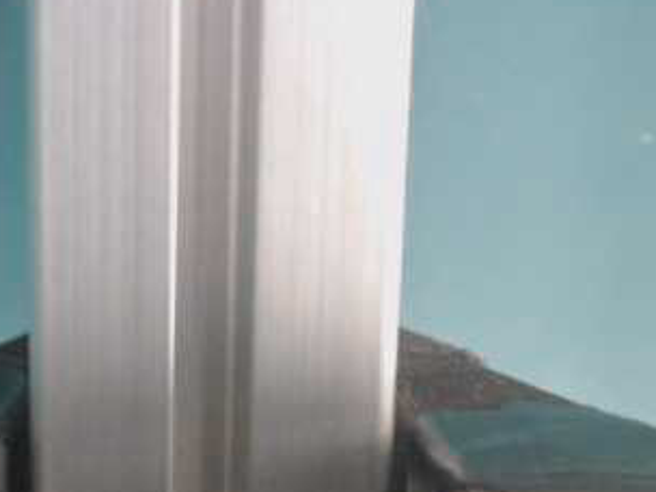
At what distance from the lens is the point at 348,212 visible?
4.21 inches

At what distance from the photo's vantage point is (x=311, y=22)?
105mm

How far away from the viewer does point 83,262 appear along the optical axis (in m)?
0.105

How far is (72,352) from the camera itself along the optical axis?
106 mm

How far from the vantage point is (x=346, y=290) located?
108 millimetres

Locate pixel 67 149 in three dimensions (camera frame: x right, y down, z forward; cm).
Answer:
(-2.0, -0.7, 10.4)

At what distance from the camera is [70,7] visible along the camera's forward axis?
10.3 cm

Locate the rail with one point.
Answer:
[219, 152]

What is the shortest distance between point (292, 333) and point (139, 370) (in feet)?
0.041

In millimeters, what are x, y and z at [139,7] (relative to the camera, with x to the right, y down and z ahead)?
(-14, -18, 104)

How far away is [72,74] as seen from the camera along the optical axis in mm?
104

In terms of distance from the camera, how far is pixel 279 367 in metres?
0.107

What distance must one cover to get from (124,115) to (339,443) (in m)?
0.031
